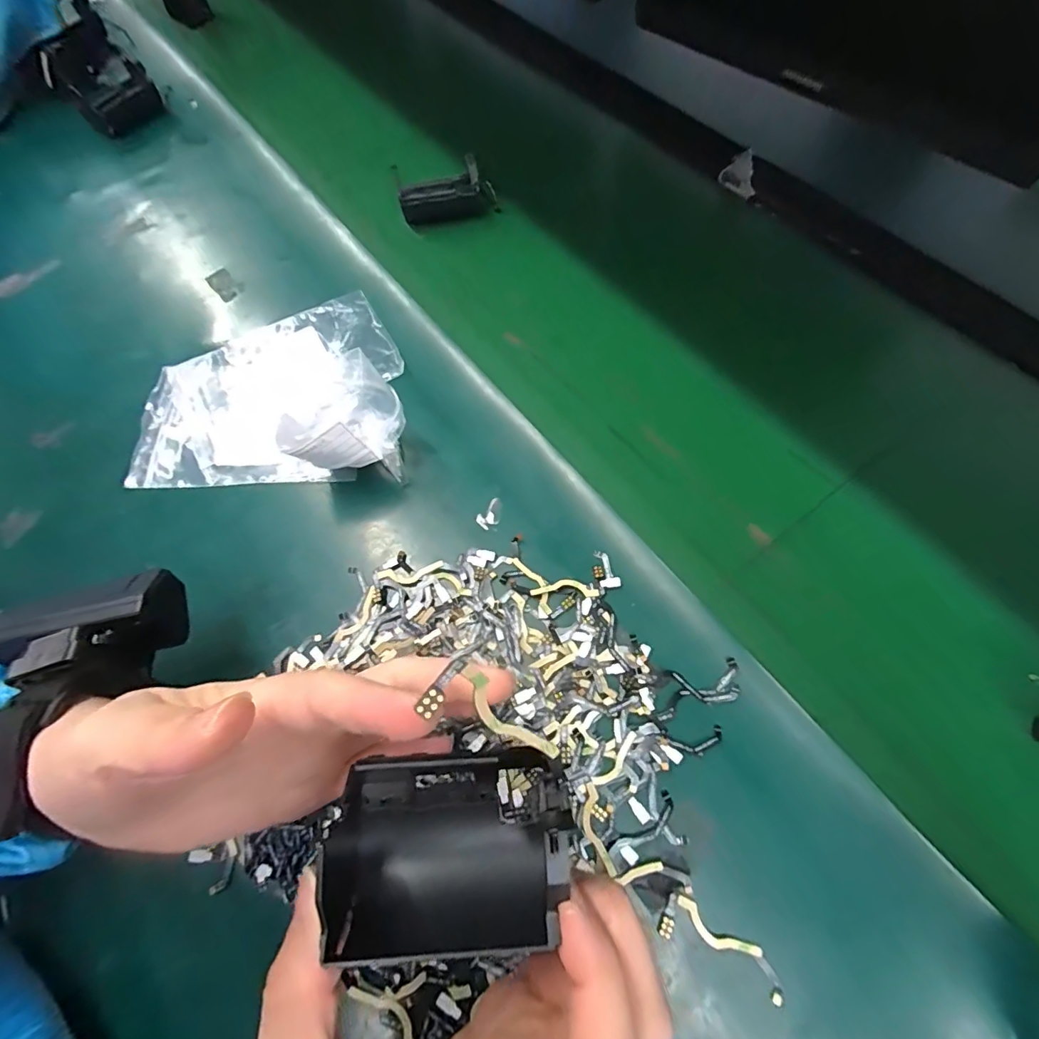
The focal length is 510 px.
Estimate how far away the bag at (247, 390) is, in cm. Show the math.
Edges: (141, 419), (403, 408)
True size ~ 17.2 cm
Size in pixels = sqrt((403 - 141)**2 + (419 - 408)**2) = 262 px
Distance = focal length * true size / size in pixels = 510 * 17.2 / 262 = 33.5 cm
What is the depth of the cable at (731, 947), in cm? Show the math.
Edges: (676, 898), (784, 995)
True size ~ 6.2 cm
Size in pixels = sqrt((784 - 676)**2 + (995 - 898)**2) = 145 px
Distance = focal length * true size / size in pixels = 510 * 6.2 / 145 = 21.8 cm
